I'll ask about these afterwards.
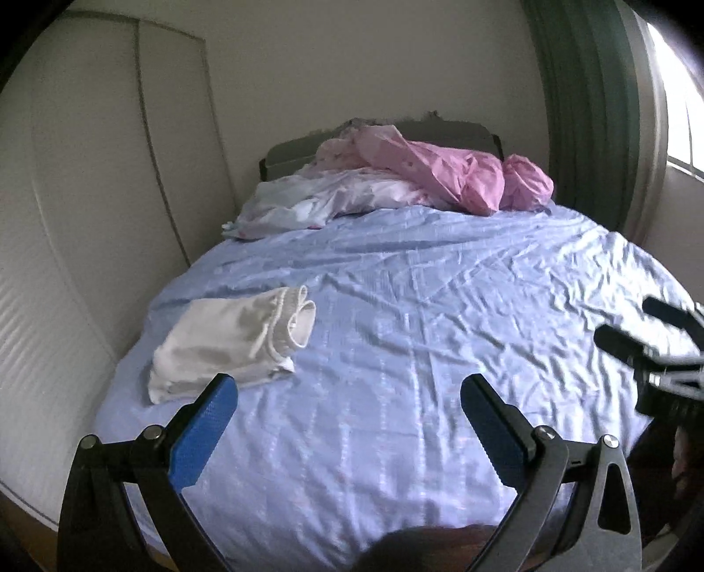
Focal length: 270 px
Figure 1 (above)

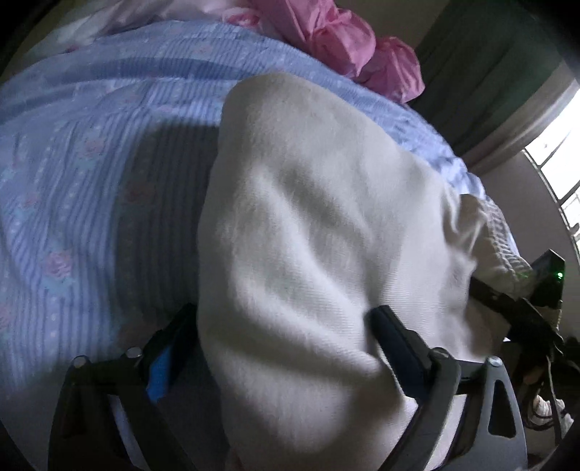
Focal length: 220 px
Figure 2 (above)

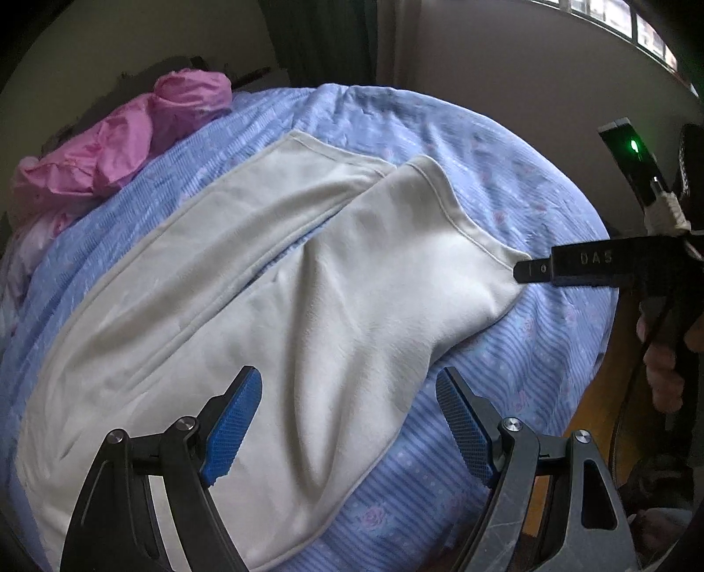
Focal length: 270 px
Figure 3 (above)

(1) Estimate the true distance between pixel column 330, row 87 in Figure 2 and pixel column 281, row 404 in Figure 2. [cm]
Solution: 38.0
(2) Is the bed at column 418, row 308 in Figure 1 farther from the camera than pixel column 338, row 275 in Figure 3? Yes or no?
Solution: yes
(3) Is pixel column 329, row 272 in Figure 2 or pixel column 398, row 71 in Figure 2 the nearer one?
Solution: pixel column 329, row 272 in Figure 2
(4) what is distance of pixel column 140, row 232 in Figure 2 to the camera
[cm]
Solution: 9.3
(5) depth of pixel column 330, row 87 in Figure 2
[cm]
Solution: 27.9
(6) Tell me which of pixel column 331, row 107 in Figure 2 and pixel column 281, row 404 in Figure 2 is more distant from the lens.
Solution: pixel column 331, row 107 in Figure 2
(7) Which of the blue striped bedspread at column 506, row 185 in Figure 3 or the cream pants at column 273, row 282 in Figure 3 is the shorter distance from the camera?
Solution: cream pants
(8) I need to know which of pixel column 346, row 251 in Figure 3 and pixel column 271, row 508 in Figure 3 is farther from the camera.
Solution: pixel column 346, row 251 in Figure 3
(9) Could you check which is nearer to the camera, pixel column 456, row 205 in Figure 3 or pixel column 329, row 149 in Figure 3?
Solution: pixel column 456, row 205 in Figure 3
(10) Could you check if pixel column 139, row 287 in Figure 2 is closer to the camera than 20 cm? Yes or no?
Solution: yes
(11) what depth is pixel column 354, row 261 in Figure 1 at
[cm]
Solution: 72.2
